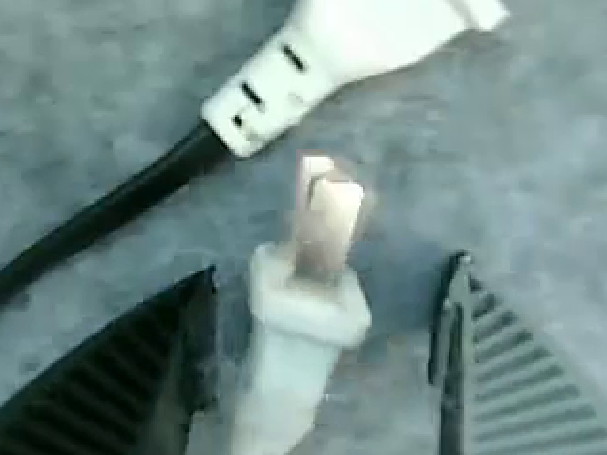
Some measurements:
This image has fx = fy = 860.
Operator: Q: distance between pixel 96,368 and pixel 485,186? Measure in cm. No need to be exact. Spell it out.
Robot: Six centimetres.
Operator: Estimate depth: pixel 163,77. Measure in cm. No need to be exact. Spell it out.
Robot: Twelve centimetres.
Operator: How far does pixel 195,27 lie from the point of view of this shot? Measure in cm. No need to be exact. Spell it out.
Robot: Twelve centimetres.
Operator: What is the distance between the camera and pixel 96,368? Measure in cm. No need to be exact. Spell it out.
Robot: Eleven centimetres.
